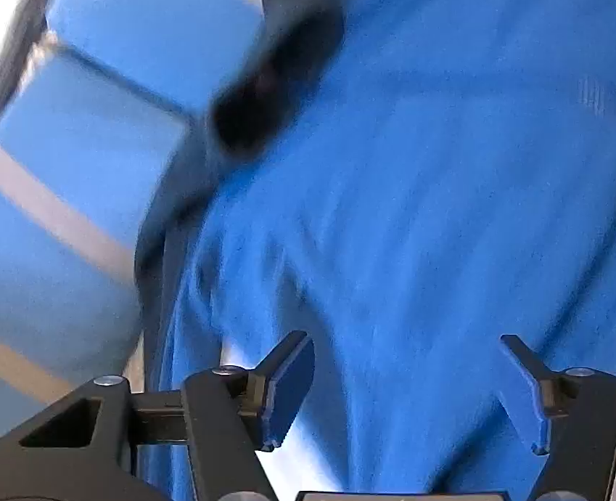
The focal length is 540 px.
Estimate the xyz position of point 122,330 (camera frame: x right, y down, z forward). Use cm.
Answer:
(-25.2, 10.7, 69.5)

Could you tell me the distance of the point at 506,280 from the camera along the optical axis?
25.1 centimetres

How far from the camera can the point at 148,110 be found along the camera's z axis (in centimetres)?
68.4

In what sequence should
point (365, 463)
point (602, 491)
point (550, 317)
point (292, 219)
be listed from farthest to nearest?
point (292, 219)
point (365, 463)
point (550, 317)
point (602, 491)

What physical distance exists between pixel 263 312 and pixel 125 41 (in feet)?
1.492

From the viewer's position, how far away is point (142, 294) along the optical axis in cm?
67.0

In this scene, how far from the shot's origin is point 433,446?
9.64 inches

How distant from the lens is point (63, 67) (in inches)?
26.81

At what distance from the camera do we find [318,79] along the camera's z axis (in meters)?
0.558

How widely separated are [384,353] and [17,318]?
56.8 centimetres

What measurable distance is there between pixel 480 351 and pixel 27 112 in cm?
67.1

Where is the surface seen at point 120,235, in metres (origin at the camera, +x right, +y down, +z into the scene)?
(-0.244, -0.017, 0.670)

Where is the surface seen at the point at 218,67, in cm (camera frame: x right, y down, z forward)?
(-12.2, -23.3, 66.9)

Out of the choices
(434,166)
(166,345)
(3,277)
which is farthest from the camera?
(3,277)

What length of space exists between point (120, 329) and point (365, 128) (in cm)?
45.2

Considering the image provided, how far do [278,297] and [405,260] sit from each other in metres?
0.132

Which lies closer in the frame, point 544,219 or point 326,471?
point 544,219

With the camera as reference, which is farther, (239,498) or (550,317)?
(550,317)

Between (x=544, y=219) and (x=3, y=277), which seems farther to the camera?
(x=3, y=277)

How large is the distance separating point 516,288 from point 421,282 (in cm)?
5.6

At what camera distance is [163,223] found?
633 mm

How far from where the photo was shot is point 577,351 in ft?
0.745

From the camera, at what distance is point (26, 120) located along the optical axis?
65.8cm
